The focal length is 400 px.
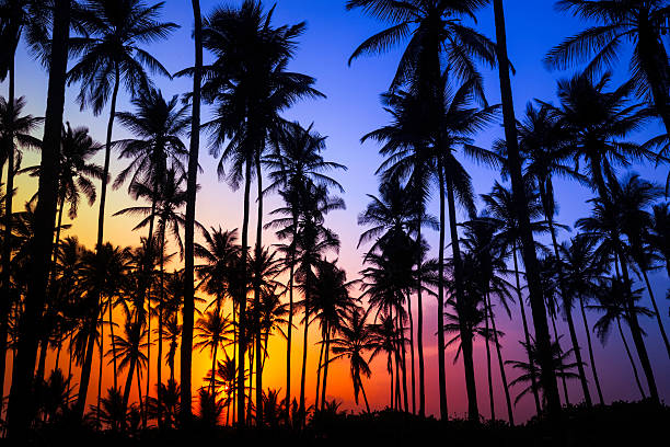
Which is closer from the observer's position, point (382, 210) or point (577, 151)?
point (577, 151)

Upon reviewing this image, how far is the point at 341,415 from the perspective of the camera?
46.4ft

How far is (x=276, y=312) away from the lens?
2464cm

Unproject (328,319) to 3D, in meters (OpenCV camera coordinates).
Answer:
(-0.45, 7.16, 30.19)

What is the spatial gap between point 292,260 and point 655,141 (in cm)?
1981

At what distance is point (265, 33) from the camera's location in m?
18.8

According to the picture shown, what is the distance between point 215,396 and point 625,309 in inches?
1081

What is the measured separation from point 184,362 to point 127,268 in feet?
38.9

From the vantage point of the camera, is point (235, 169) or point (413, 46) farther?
point (235, 169)

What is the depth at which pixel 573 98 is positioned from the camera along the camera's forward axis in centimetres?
1992

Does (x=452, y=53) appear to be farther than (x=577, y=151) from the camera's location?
No

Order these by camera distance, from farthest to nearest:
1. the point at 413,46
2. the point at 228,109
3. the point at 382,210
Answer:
the point at 382,210, the point at 228,109, the point at 413,46

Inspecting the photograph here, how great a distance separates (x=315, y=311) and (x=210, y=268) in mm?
8348

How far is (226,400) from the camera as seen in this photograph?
43.5 ft

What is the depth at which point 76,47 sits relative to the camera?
18.1m

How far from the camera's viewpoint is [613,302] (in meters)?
31.8

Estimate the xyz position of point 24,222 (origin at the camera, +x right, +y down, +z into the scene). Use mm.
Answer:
(-17624, -31, 22922)

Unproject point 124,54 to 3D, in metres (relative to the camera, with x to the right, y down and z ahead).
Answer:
(-9.80, -7.86, 18.77)

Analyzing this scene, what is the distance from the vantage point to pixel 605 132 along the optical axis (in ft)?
63.4

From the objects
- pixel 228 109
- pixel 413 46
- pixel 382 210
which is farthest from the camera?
pixel 382 210

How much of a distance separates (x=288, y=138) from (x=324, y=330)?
52.6 feet

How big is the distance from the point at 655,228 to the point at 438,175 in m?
18.8

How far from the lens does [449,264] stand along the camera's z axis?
21.7 metres
